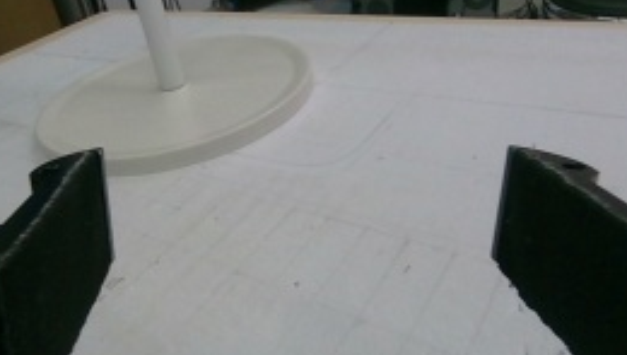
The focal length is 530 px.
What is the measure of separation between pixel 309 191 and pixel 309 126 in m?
0.069

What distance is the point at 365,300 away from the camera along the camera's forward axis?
0.207 meters

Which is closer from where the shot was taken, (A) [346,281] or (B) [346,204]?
(A) [346,281]

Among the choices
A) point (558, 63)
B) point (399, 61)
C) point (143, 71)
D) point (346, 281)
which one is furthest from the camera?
point (143, 71)

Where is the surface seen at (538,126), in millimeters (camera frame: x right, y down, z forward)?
(119, -28, 296)

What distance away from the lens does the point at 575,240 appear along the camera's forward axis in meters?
0.084

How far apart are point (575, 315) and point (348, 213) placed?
6.65 inches

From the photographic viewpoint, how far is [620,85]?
12.61 inches

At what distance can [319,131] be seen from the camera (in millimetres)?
322

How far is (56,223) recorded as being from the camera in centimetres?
7.6

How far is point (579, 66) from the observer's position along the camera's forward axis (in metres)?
0.348

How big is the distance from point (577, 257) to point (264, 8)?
9.596 ft

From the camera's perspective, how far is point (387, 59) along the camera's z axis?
1.311ft

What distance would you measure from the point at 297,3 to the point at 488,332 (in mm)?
2877

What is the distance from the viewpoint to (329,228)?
9.63 inches

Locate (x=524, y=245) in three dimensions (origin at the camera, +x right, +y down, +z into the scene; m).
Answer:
(0.036, 0.012, 0.097)

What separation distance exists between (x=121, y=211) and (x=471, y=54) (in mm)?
265

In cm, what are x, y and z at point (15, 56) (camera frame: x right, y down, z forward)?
(-34.3, -13.9, 56.0)

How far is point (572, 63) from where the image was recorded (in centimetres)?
35.2

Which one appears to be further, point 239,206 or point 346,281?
point 239,206

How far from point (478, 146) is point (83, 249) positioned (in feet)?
0.783

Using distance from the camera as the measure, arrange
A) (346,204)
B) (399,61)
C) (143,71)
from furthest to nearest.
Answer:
1. (143,71)
2. (399,61)
3. (346,204)

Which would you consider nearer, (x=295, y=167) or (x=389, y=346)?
(x=389, y=346)
